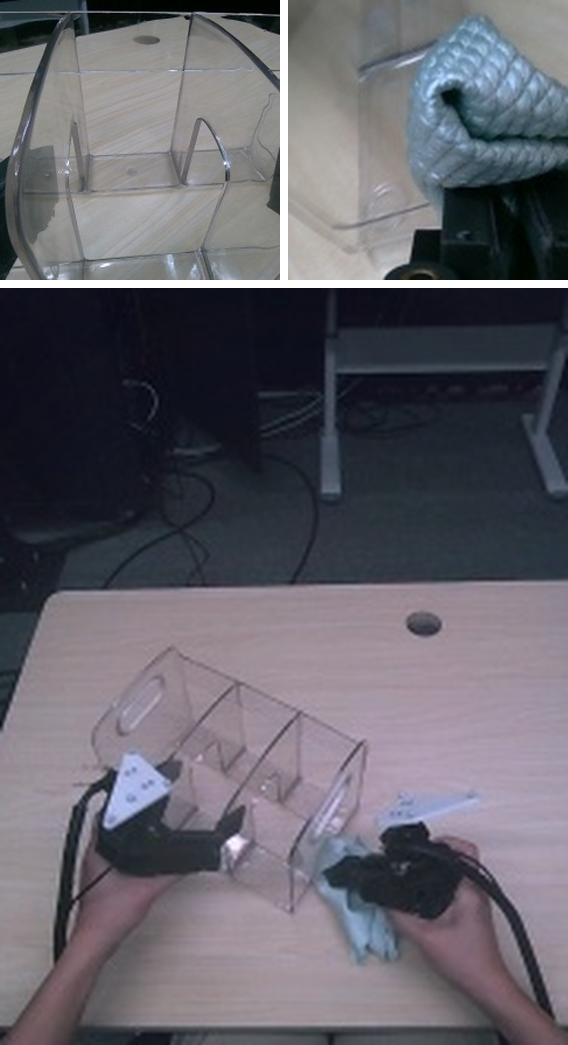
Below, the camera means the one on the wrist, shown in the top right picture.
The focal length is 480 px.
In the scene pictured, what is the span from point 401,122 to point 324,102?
4.2 cm

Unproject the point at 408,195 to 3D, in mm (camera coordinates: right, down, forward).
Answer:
(-6, 18, 156)

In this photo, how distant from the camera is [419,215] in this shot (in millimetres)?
149

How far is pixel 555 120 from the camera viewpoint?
84mm

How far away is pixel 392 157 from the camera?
0.553ft

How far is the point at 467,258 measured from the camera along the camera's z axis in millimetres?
72

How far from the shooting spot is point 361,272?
14.6cm

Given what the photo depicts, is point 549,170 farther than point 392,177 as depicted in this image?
No

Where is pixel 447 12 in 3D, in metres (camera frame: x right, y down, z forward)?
(0.009, -0.054, 0.205)

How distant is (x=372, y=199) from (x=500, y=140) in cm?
8.4

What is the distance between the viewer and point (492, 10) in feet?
0.639

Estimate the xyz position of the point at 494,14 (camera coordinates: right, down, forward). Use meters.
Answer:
(0.027, -0.050, 0.193)

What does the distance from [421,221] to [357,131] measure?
0.172 feet

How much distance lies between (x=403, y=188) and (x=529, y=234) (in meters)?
0.082

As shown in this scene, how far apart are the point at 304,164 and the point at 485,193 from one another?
11.1 cm

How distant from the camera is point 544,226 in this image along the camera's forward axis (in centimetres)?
7.5

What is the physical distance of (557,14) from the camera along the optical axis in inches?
7.03

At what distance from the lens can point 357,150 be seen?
17.7 centimetres

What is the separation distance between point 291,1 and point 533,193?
0.218 metres
